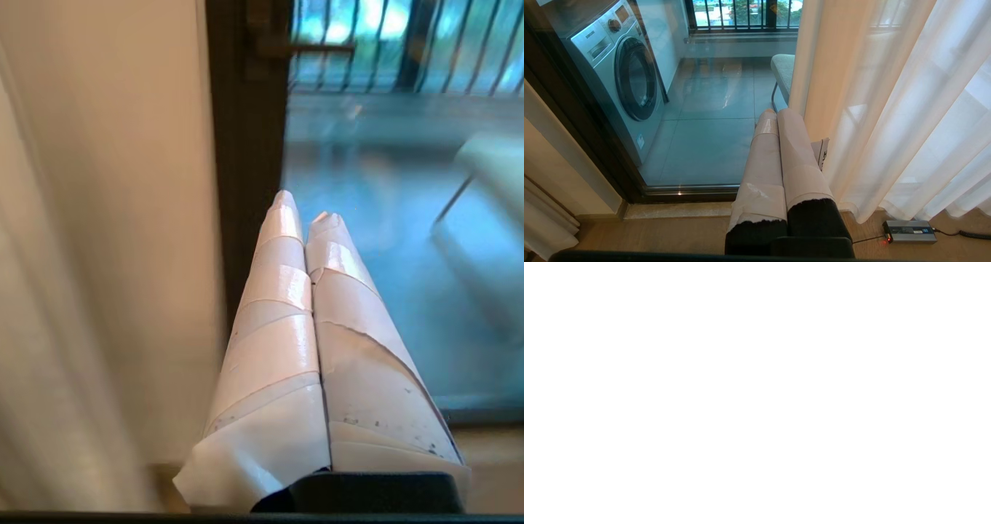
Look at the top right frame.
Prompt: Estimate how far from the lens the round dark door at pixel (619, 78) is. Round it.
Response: about 80 centimeters

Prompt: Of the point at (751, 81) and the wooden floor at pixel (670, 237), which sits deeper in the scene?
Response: the wooden floor at pixel (670, 237)

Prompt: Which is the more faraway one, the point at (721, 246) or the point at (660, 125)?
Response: the point at (721, 246)

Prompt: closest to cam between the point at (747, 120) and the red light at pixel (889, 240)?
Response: the point at (747, 120)

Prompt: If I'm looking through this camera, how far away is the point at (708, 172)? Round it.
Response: about 120 centimeters

